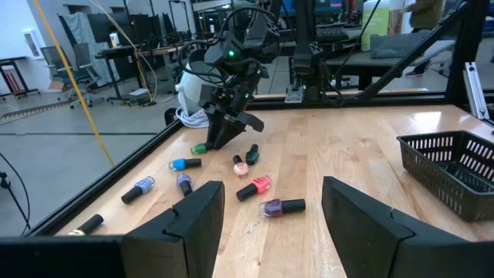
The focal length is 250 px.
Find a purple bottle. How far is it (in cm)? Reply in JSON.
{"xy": [275, 208], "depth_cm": 34.1}
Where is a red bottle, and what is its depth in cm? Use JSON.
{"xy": [261, 182], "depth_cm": 39.8}
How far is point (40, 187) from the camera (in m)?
2.026
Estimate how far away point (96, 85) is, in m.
4.231
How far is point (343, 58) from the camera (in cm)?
108.9
